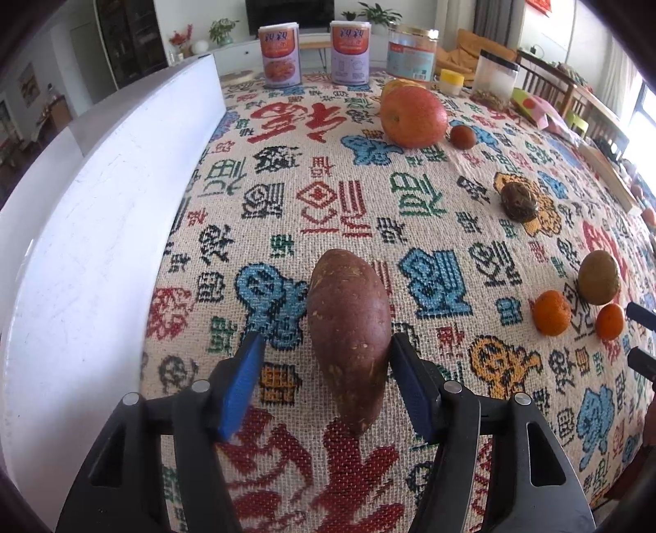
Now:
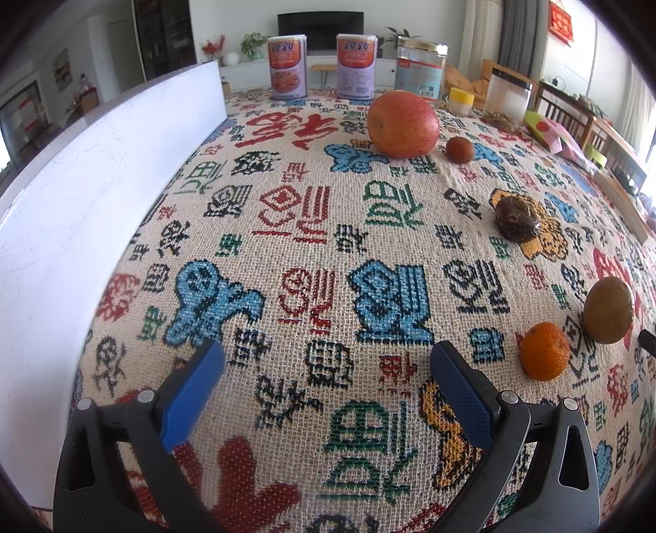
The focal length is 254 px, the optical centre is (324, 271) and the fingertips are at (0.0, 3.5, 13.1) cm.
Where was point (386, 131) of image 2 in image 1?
[402, 125]
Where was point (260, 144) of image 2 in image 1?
[275, 138]
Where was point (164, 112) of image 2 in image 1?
[175, 113]
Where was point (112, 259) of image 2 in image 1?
[150, 274]
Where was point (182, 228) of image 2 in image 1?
[222, 233]
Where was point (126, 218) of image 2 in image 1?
[156, 229]
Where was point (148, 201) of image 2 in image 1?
[173, 207]
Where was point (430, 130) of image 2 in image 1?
[442, 123]
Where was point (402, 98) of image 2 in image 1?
[416, 94]
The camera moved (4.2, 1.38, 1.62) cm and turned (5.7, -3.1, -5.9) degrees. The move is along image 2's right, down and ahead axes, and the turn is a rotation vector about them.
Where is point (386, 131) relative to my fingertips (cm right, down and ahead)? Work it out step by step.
In image 1: (402, 125)
Lens distortion: too large to triangulate
Estimated depth ≈ 18.8 cm
Right of the camera ≈ 5.2 cm
Down from the camera ≈ -11.9 cm
From the fingertips = (right, down, depth) − fingertips = (5.2, -11.9, 18.8) − (0.0, 3.5, 13.1) = (5.2, -15.4, 5.7) cm
Between the fingers? no
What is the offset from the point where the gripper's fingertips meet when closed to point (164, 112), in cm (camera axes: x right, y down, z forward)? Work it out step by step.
In image 1: (175, 113)
Lens distortion: too large to triangulate
Estimated depth ≈ 16.8 cm
Right of the camera ≈ -15.2 cm
Down from the camera ≈ -15.1 cm
From the fingertips = (right, down, depth) − fingertips = (-15.2, -15.1, 16.8) − (0.0, 3.5, 13.1) = (-15.2, -18.6, 3.7) cm
Between the fingers? no
